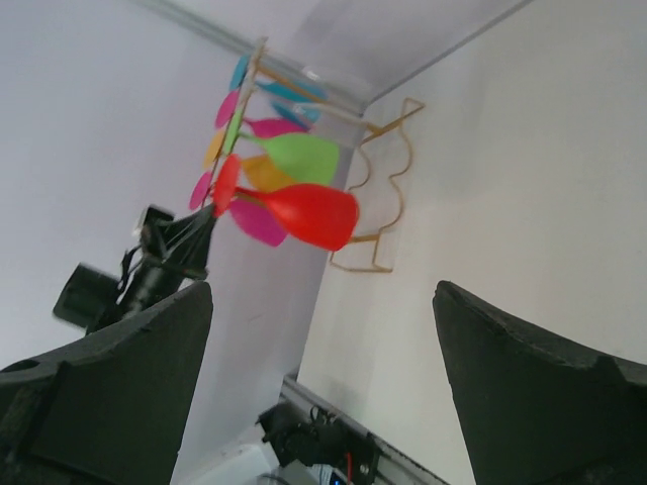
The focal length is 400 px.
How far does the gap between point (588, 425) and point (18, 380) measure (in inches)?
3.55

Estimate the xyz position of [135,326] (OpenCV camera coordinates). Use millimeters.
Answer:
(-47, 21, 97)

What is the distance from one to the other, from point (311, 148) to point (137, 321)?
549 millimetres

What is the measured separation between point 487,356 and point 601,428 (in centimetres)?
4.0

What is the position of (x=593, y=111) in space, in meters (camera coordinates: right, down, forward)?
(0.314, -0.154, 0.460)

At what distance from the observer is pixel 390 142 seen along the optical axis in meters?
0.856

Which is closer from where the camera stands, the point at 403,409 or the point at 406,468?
the point at 406,468

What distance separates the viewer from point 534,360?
0.079m

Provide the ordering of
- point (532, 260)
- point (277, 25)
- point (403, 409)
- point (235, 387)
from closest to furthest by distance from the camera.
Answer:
point (532, 260)
point (403, 409)
point (277, 25)
point (235, 387)

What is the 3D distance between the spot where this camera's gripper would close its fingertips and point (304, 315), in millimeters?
867

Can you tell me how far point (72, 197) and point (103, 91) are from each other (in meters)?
0.231

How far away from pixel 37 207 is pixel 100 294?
402mm

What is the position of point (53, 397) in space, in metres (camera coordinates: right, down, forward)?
(-0.043, 0.024, 0.061)

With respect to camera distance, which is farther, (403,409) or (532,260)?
(403,409)

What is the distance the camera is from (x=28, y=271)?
747mm

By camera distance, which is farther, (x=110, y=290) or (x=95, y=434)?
(x=110, y=290)

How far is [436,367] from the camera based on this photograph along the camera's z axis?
0.555m

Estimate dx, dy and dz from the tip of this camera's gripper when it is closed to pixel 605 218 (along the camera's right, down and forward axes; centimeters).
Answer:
(29.6, -4.2, 26.4)

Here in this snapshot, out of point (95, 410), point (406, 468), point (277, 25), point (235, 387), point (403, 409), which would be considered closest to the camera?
point (95, 410)

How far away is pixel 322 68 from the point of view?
3.152 ft

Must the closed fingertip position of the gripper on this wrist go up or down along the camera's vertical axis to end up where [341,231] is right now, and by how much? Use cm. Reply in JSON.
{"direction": "up", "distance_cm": 3.0}

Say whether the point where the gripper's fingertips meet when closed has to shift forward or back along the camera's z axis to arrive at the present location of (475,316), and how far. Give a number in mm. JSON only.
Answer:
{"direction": "back", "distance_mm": 41}

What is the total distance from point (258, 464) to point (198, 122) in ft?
2.311

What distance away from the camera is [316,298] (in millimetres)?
1010

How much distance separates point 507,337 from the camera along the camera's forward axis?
91mm

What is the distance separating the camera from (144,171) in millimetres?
841

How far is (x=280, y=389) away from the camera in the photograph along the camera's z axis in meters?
0.964
